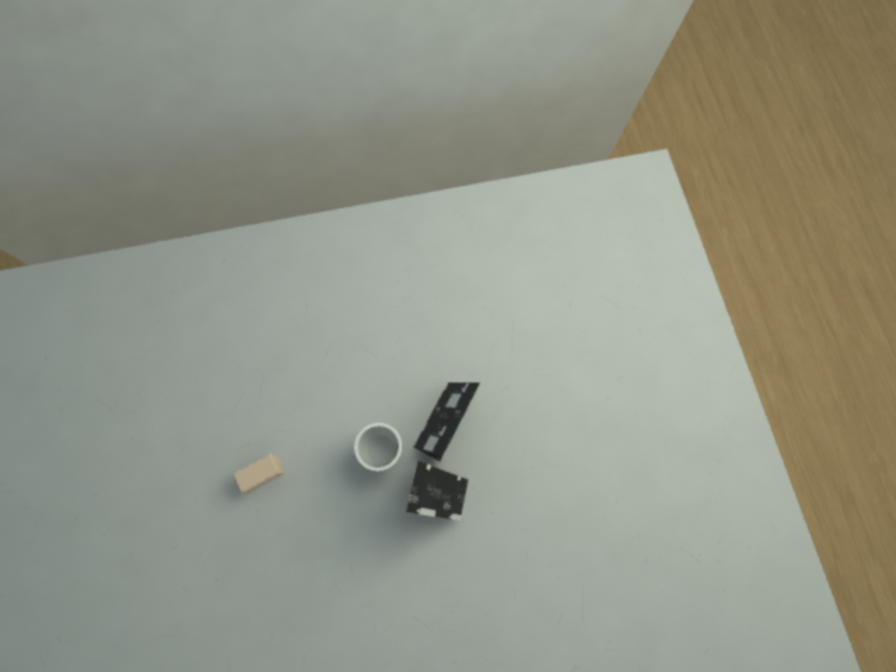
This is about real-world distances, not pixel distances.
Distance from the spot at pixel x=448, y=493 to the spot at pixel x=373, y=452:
4.4 in
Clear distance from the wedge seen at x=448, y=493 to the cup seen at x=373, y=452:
0.9 in
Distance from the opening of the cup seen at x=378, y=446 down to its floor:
2.1 in
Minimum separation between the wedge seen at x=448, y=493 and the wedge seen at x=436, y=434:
0.5 in
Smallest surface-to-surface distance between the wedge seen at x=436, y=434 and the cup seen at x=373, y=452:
0.7 in
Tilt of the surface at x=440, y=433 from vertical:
23°
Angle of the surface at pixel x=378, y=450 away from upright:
90°
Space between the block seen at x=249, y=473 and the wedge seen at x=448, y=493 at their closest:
6.1 in
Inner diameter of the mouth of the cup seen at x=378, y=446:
1.8 in
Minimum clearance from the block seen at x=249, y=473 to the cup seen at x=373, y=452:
3.6 in
